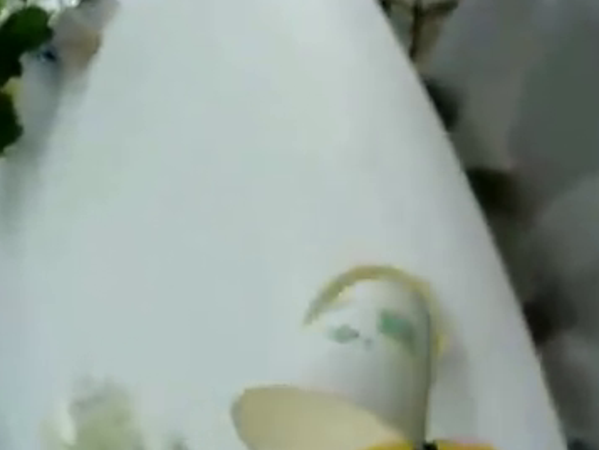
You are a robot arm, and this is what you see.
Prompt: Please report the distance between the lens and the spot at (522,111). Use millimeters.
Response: About 202 mm.

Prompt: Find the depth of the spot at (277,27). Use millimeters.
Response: About 344 mm.

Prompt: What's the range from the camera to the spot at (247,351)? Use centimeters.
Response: About 27.9 cm.

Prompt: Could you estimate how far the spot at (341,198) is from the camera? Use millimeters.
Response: About 273 mm.

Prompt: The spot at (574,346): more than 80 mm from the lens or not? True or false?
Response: True.

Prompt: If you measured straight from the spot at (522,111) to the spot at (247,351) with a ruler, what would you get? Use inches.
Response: About 10.9 in.

